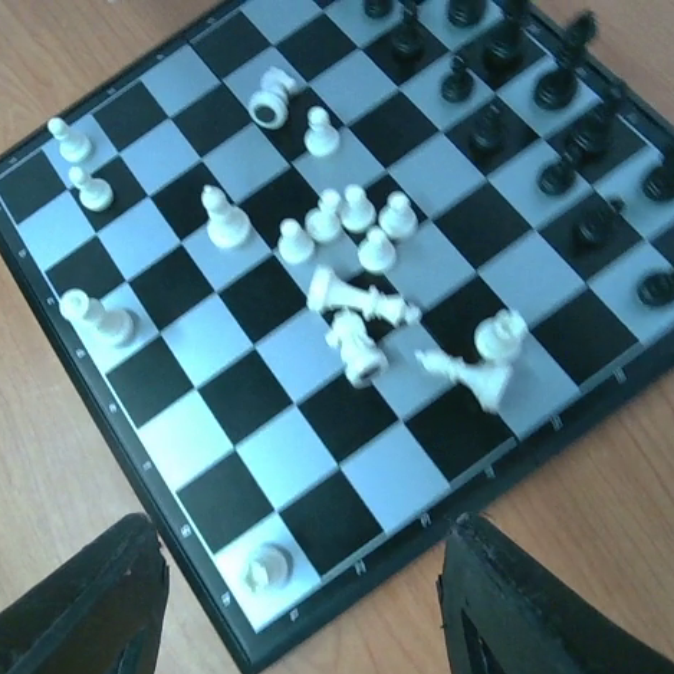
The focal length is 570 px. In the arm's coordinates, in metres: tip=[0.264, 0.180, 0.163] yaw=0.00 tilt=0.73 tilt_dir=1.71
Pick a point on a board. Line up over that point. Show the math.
Board: pixel (242, 437)
Where the gripper would land: (346, 519)
Offset right in the picture ≈ -0.044 m
Offset up in the picture ≈ 0.032 m
Picture right, in the arm's axes = (cos(yaw), sin(yaw)) = (cos(0.00), sin(0.00)) = (1.000, 0.000)
Picture up, in the arm's axes = (-sin(yaw), cos(yaw)) = (0.000, 1.000)
Move = offset right × picture right + offset up × picture up = -0.044 × (1.000, 0.000) + 0.032 × (0.000, 1.000) = (-0.044, 0.032) m
Goal = tip + move = (0.264, 0.180) + (-0.044, 0.032) = (0.220, 0.212) m
Length of the move = √((-0.044)² + 0.032²) = 0.054 m
Lined up before moving (within 0.02 m)? 0.054 ≥ 0.02, so no
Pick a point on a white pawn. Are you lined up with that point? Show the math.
White pawn: pixel (95, 190)
Where the gripper would land: (346, 519)
Offset right in the picture ≈ -0.118 m
Offset up in the picture ≈ 0.150 m
Picture right, in the arm's axes = (cos(yaw), sin(yaw)) = (cos(0.00), sin(0.00)) = (1.000, 0.000)
Picture up, in the arm's axes = (-sin(yaw), cos(yaw)) = (0.000, 1.000)
Move = offset right × picture right + offset up × picture up = -0.118 × (1.000, 0.000) + 0.150 × (0.000, 1.000) = (-0.118, 0.150) m
Goal = tip + move = (0.264, 0.180) + (-0.118, 0.150) = (0.146, 0.330) m
Length of the move = √((-0.118)² + 0.150²) = 0.191 m
Lined up (within 0.02 m)? 0.191 ≥ 0.02, so no
